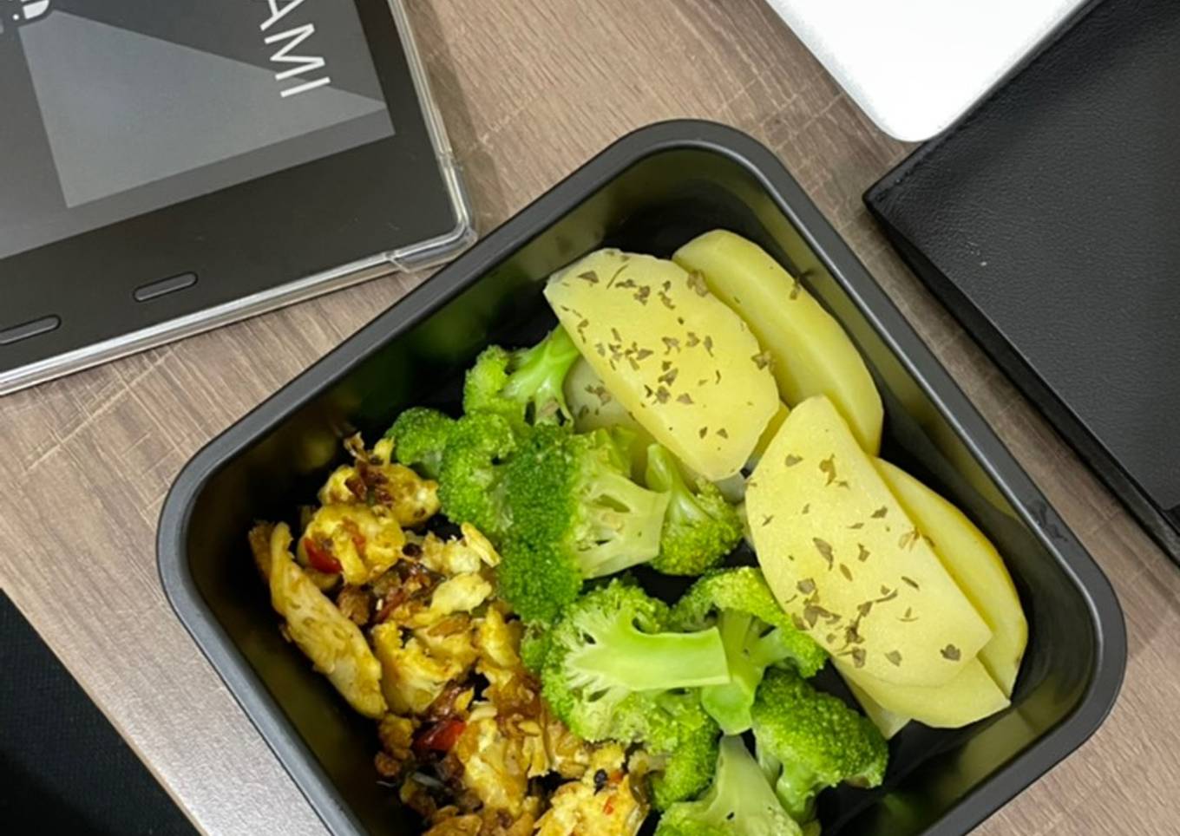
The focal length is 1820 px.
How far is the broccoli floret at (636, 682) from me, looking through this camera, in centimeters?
About 43.5 centimeters from the camera.

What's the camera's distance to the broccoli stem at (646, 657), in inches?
About 17.1 inches from the camera.

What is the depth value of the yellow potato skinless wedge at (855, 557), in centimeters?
About 41.0 centimeters.

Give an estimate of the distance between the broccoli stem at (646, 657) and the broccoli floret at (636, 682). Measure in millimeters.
~7 millimeters

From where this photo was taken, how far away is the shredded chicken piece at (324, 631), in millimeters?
Roughly 435 millimeters from the viewpoint.

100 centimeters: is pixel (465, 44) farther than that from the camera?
No

